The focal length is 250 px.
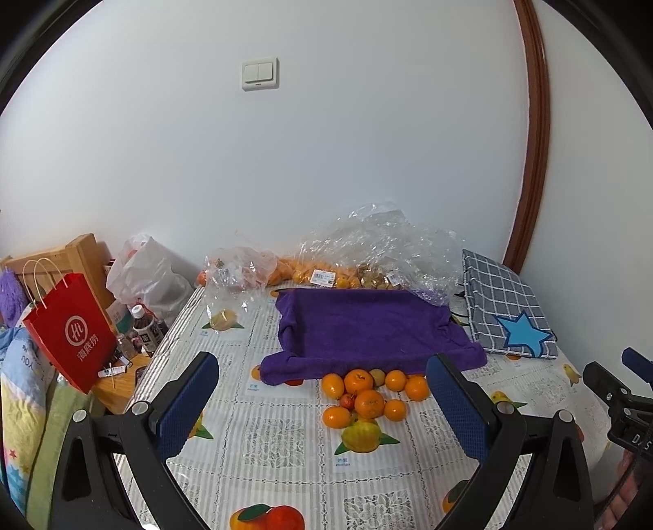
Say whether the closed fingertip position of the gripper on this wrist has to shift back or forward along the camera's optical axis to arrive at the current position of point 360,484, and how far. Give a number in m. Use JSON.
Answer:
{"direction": "forward", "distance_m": 0.095}

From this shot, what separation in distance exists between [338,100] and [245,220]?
0.398 meters

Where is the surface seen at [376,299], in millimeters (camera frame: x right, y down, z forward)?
(117, 38, 551)

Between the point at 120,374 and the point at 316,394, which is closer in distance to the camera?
the point at 316,394

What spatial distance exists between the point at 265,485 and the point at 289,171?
633mm

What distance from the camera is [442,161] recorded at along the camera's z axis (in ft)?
1.859

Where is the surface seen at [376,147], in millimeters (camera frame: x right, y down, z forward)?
(131, -338, 554)

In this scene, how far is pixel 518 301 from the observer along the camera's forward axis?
0.508m

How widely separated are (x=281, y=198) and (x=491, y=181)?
2.026ft

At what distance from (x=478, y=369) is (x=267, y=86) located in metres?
0.764

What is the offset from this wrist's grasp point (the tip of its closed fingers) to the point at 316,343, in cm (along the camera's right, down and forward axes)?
(-1.3, 7.3, 31.3)

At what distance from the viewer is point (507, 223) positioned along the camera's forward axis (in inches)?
25.72

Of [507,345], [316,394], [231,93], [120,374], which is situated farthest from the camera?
[120,374]

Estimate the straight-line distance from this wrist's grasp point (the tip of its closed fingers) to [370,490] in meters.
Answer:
0.233

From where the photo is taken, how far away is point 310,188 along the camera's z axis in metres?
0.608

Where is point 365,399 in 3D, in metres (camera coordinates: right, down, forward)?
(0.055, 0.156, 0.308)

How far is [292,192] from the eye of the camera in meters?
0.611

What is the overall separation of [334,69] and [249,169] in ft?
1.107

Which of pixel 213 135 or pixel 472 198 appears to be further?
pixel 472 198

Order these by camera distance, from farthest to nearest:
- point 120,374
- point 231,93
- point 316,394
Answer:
point 120,374 > point 231,93 > point 316,394

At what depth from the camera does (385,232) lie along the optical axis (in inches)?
24.46

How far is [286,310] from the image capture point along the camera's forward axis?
486 millimetres

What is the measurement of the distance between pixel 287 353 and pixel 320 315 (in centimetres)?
16.0

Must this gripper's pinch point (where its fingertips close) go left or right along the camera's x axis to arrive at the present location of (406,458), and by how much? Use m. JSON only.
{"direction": "right", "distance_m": 0.107}

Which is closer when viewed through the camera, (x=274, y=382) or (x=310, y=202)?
(x=274, y=382)

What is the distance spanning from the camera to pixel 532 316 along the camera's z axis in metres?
0.464

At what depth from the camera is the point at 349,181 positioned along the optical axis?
0.600 m
